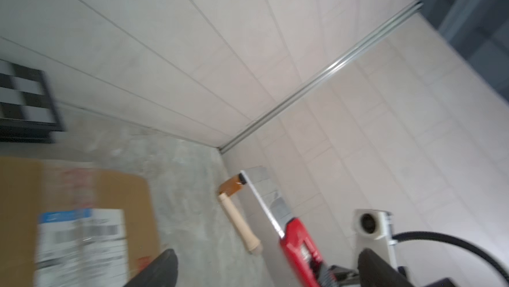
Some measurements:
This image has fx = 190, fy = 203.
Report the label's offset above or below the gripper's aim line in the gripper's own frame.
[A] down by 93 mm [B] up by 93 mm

A

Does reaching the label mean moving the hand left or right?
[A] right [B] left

B

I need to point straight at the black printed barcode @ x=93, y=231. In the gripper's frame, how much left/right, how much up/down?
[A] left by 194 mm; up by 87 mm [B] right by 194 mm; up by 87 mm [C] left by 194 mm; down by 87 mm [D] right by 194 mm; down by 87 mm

C

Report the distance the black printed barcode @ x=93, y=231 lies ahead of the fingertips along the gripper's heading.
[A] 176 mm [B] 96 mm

B

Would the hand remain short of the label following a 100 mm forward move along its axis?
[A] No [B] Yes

A

